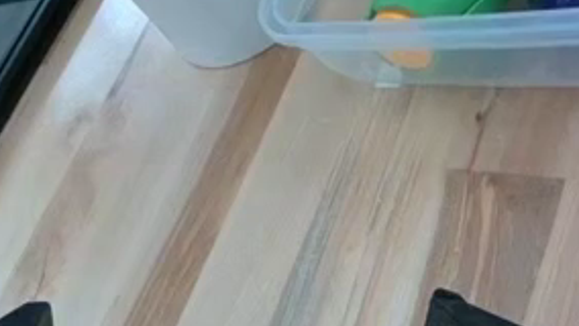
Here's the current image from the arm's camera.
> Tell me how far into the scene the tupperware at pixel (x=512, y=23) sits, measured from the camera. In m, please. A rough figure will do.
It's about 0.22 meters away.
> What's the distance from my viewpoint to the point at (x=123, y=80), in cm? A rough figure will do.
Around 40 centimeters.
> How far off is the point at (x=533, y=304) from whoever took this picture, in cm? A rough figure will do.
Looks like 22 centimeters.
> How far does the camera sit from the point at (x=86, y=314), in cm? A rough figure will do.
31 centimeters from the camera.
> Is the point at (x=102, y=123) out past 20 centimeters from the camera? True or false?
True
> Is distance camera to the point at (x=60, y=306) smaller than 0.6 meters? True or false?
True
